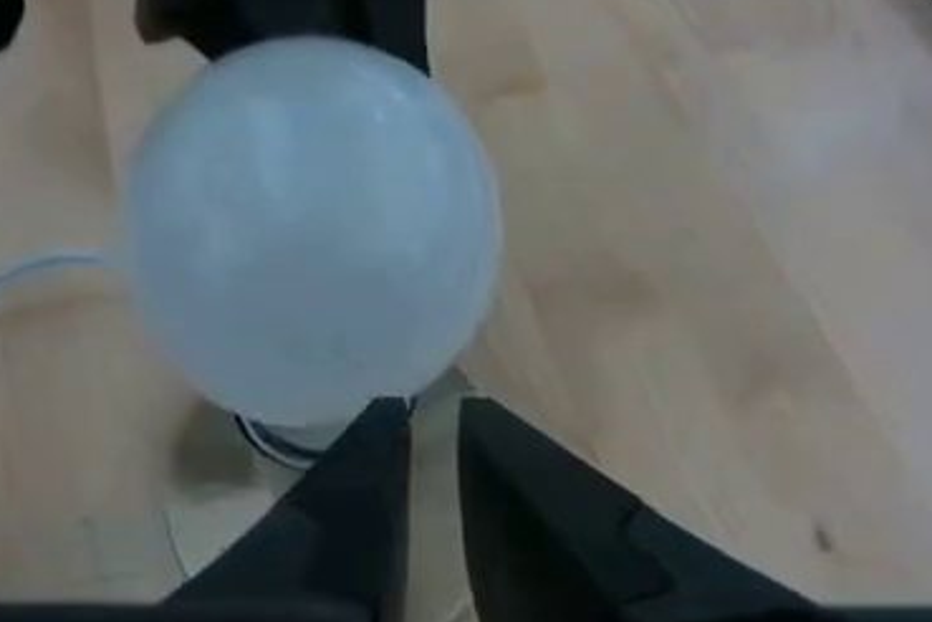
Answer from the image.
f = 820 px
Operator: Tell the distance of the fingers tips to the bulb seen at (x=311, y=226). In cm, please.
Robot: 3.4 centimetres
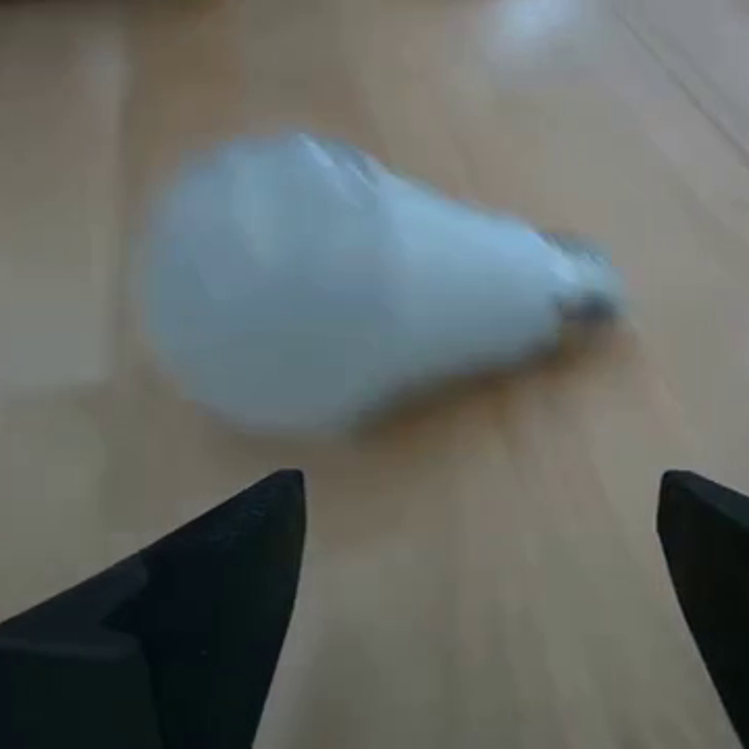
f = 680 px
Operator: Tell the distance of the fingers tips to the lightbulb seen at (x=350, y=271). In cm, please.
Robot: 5.0 centimetres
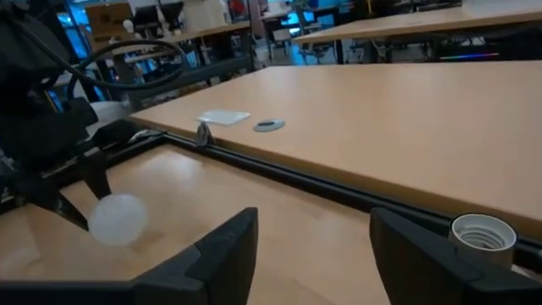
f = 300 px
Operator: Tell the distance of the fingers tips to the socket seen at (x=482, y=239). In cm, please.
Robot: 17.0 centimetres
